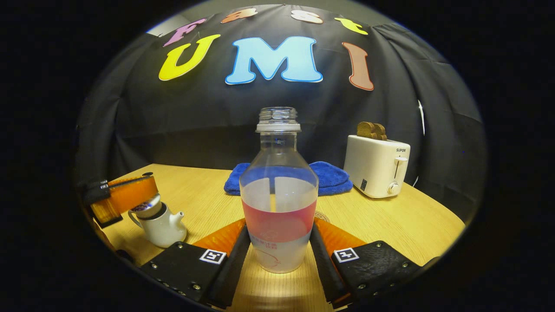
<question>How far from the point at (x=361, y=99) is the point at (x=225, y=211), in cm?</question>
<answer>61.8 cm</answer>
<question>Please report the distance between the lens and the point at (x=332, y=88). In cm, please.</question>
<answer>41.5 cm</answer>
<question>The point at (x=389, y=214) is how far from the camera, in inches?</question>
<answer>8.1 in</answer>
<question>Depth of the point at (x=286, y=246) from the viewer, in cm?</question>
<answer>8.4 cm</answer>
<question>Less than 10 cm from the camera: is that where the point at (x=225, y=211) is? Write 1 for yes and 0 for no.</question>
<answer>0</answer>
